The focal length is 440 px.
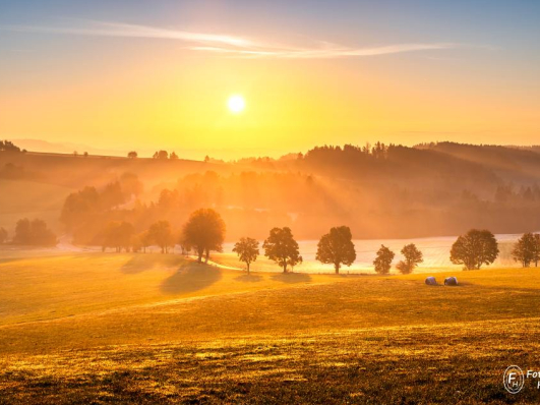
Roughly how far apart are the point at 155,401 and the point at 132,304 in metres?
49.5

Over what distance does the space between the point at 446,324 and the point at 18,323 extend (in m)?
49.3

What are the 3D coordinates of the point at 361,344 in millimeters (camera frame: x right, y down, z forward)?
(6110, 9482, 28996)

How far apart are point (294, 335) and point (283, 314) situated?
42.5 feet

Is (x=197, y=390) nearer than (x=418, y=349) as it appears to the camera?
Yes

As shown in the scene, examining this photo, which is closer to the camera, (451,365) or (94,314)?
(451,365)

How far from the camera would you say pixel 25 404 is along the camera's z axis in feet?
65.3

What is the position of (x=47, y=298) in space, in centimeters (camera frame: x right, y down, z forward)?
(-3926, 1700, 7754)

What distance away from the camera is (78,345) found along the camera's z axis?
37842mm

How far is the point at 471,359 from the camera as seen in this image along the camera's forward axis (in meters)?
23.2

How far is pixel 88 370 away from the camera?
25.2 metres

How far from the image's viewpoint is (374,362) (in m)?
23.8

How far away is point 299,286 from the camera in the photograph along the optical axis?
71.6 meters

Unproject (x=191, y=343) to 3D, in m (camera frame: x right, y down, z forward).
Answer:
(-6.06, 10.93, 33.87)

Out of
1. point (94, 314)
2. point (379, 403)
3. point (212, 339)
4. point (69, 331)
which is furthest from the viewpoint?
point (94, 314)

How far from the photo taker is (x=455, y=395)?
1872 cm

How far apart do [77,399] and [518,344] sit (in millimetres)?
24373

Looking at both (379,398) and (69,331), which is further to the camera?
(69,331)

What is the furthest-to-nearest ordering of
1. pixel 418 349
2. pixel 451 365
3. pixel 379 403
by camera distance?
pixel 418 349, pixel 451 365, pixel 379 403

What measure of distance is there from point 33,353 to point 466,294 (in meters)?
48.2

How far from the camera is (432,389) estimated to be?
19447mm

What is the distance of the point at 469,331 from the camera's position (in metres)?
31.6

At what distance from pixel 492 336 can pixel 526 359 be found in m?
6.73
